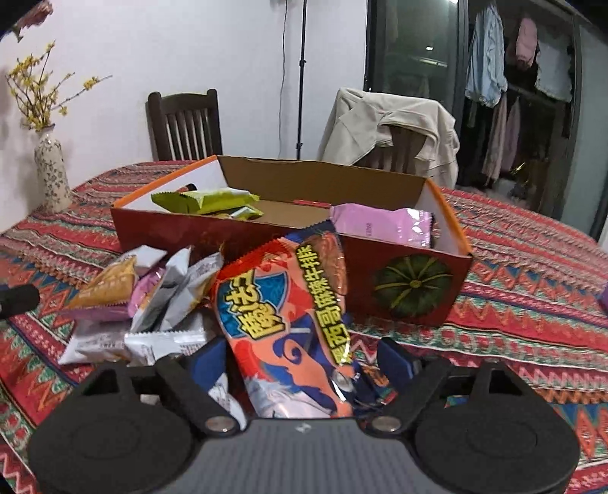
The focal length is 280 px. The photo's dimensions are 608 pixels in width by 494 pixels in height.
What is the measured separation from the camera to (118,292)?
166 millimetres

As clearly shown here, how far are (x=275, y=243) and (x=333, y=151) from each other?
1006 mm

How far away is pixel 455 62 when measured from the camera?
4.240 ft

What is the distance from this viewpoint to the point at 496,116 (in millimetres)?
2103

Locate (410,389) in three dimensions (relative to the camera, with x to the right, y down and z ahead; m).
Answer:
(0.029, 0.032, 0.070)

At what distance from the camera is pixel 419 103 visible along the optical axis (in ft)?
2.97

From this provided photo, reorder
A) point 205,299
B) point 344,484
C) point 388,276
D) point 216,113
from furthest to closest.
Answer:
point 216,113, point 388,276, point 205,299, point 344,484

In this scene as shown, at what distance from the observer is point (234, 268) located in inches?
7.08

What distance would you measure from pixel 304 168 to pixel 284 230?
9.08 inches

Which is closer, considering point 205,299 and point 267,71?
point 205,299

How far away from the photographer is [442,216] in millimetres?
260

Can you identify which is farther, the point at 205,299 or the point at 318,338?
the point at 205,299

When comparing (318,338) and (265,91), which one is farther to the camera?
(265,91)

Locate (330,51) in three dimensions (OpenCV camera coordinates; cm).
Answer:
(15.8, -140.8, 137.4)

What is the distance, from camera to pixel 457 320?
0.22 metres

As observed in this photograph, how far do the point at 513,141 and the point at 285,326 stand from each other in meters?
3.33

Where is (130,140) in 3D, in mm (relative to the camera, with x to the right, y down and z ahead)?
(-557, -428, 699)

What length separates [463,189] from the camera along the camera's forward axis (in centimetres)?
289.1

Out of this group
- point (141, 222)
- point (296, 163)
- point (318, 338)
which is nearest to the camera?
point (318, 338)

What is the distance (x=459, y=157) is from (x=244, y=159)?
10.213ft

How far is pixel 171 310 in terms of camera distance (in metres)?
0.16

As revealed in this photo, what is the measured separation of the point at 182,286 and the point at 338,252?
0.333ft

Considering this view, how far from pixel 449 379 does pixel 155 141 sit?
1033 mm
